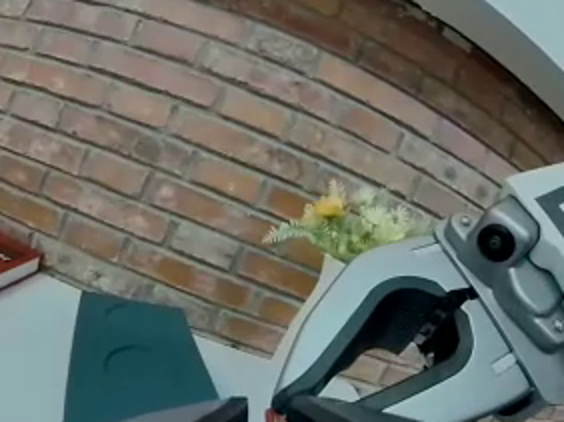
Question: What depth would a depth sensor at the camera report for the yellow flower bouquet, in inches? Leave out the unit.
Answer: 14.8

